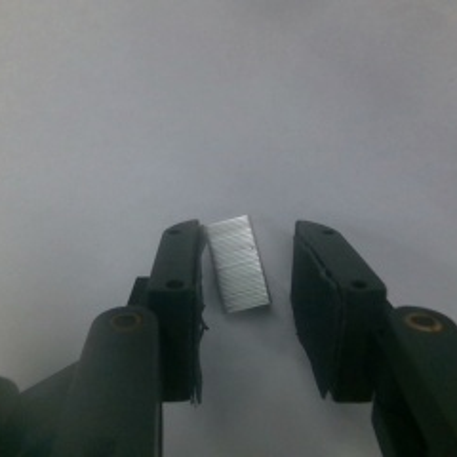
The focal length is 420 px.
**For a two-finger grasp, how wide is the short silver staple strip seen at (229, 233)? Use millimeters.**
I'd say 13 mm.

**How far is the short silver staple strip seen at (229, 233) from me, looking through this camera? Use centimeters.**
The camera is 11.6 cm from the short silver staple strip seen at (229, 233).

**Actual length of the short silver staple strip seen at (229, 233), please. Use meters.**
0.024 m.

